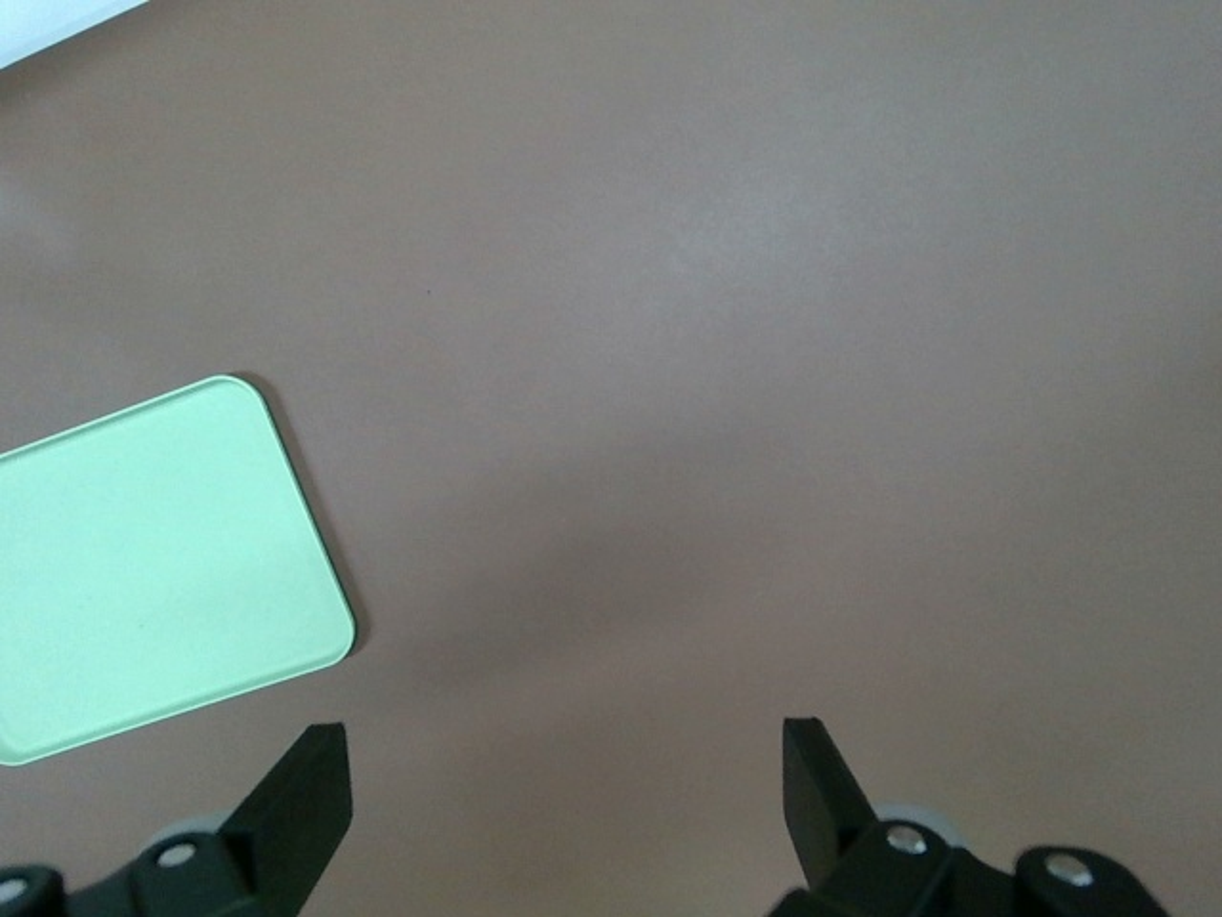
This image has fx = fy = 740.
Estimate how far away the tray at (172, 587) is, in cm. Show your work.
Actual size ~ 26.9 cm
Edges: (90, 422), (183, 711)
Apparent size = sqrt((183 - 90)**2 + (711 - 422)**2) = 304 px
Depth = focal length * actual size / apparent size = 740 * 26.9 / 304 = 65.5 cm
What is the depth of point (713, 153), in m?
0.57
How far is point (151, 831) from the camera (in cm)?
69.1
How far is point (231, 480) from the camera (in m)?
0.63
